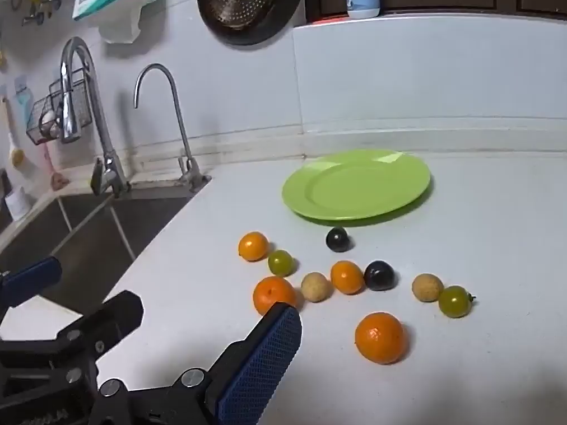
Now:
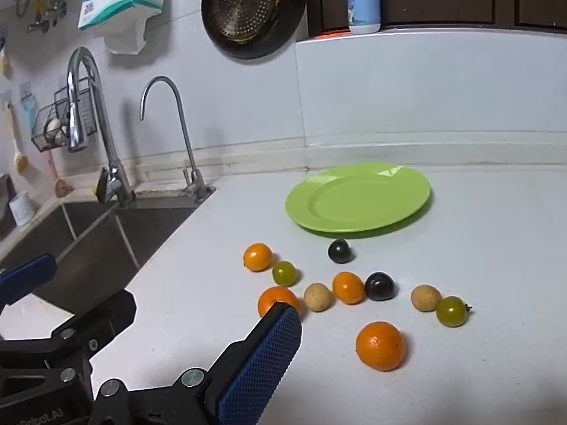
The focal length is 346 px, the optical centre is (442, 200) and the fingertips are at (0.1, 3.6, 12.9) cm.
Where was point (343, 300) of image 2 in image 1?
[341, 290]
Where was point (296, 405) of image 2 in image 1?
[293, 401]
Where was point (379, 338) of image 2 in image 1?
[379, 330]
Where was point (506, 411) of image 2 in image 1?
[510, 406]
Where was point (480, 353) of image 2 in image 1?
[484, 344]
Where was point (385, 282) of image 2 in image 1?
[385, 271]
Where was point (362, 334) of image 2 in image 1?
[361, 326]
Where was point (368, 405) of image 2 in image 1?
[367, 400]
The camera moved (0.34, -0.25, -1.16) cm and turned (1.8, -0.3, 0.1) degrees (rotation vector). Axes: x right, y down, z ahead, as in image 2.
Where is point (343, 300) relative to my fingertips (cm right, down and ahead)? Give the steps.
Same point in image 1: (341, 290)
Lens distortion: small
Corrected for the turn = (341, 290) rotated by (-1.8, 0.3, -0.1) degrees = (342, 302)
Shift in y = 302 - 300 = 2 px, too small to triangulate
Depth ~ 32.2 cm
Right of the camera ~ -9.8 cm
Down from the camera ~ 9.9 cm
Offset = (right, down, depth) - fingertips = (-9.8, 9.9, 32.2) - (0.1, 3.6, 12.9) = (-9.9, 6.3, 19.3) cm
Between the fingers? no
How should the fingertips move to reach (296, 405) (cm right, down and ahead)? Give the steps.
Same point in image 1: (293, 401)
Lens distortion: too large to triangulate
Depth ~ 22.0 cm
Right of the camera ~ -11.5 cm
Down from the camera ~ 16.1 cm
Offset = (right, down, depth) - fingertips = (-11.5, 16.1, 22.0) - (0.1, 3.6, 12.9) = (-11.6, 12.5, 9.1) cm
Between the fingers? no
